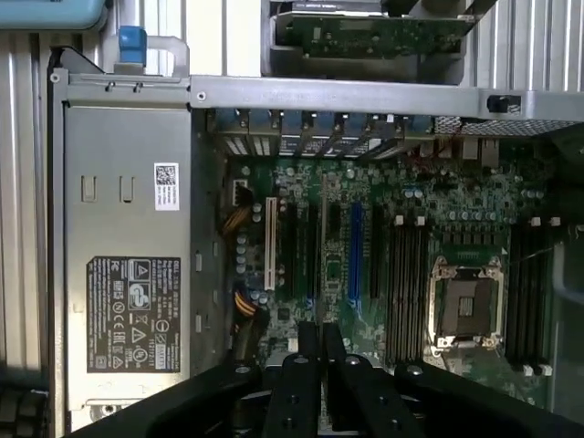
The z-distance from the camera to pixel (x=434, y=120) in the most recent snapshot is 23.1 centimetres.
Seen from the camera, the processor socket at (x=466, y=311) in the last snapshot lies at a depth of 35.7 centimetres.
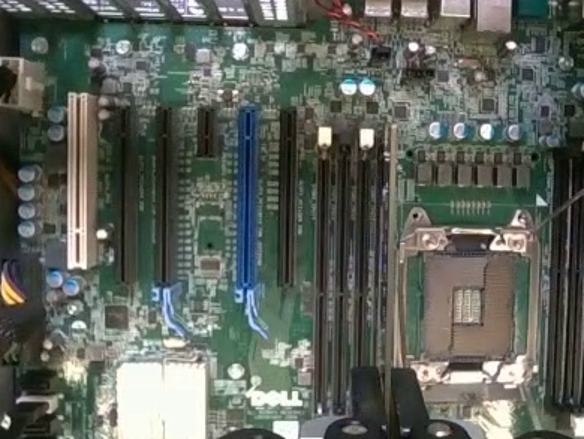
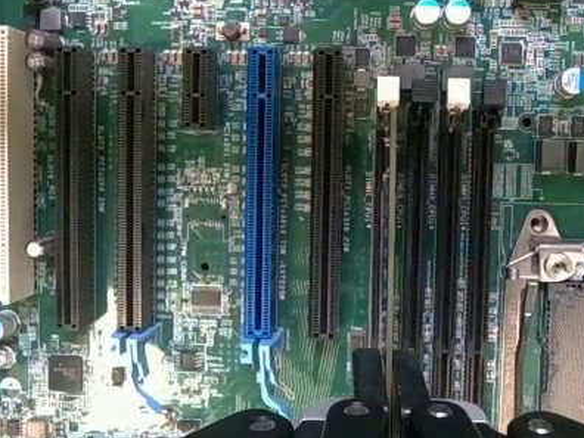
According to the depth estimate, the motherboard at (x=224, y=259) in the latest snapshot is 19.3 centimetres from the camera.
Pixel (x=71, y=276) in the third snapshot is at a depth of 18.9 centimetres.
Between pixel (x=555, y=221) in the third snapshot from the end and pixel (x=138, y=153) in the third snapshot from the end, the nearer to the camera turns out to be pixel (x=138, y=153) in the third snapshot from the end.
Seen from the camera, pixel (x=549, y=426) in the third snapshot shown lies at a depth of 10.2 centimetres.
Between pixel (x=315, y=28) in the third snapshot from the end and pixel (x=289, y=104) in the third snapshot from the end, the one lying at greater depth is pixel (x=315, y=28) in the third snapshot from the end.
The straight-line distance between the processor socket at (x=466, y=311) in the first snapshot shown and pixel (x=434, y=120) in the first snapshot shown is 21.7 centimetres.
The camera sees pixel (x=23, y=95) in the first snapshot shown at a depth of 33.9 centimetres.
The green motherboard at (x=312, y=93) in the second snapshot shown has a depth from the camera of 30.1 centimetres.
